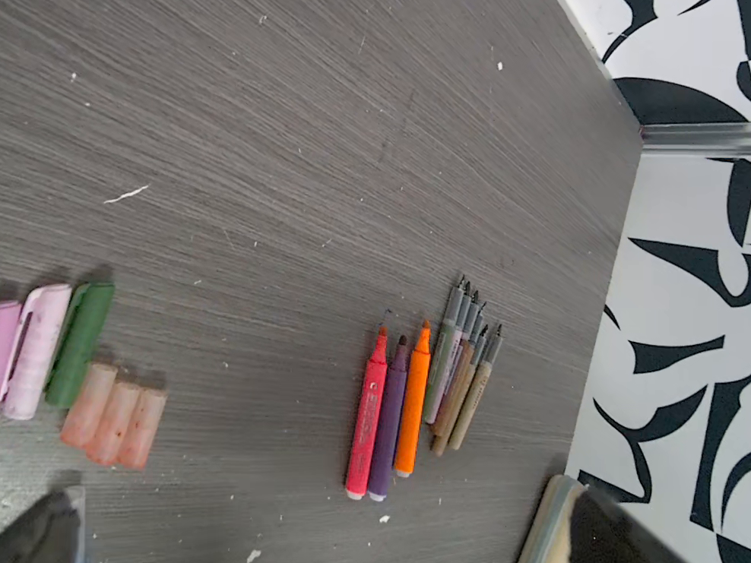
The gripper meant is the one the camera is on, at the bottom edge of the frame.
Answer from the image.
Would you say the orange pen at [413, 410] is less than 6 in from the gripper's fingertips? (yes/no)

no

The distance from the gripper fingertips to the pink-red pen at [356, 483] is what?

About 12.6 in from the pink-red pen at [356, 483].

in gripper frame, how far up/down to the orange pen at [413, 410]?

Move 8.9 in down.

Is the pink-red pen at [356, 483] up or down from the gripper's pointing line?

Shift down.

